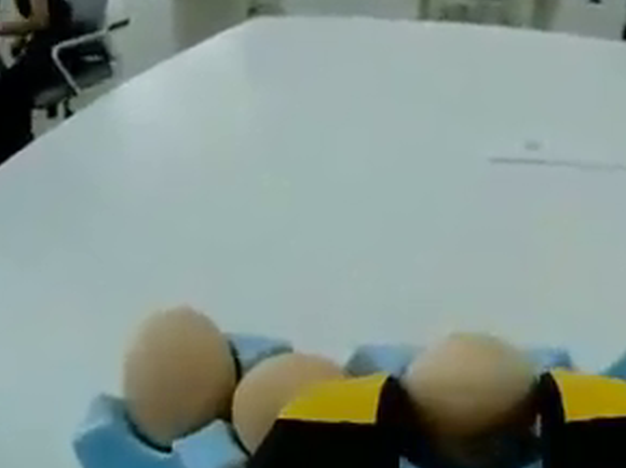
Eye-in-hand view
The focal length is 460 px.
Question: Tell me the distance from the viewpoint to the spot at (x=93, y=249). Report lengths in cm.
Answer: 27.3

Question: From where this photo was taken, how far away is the spot at (x=286, y=264)? Report lengths in cm.
Answer: 25.1

Question: Range to the spot at (x=178, y=63)? Report lengths in cm.
Answer: 63.2

Question: How far into the scene is the spot at (x=601, y=24), counting from the camera? Report lengths in cm.
Answer: 200.4

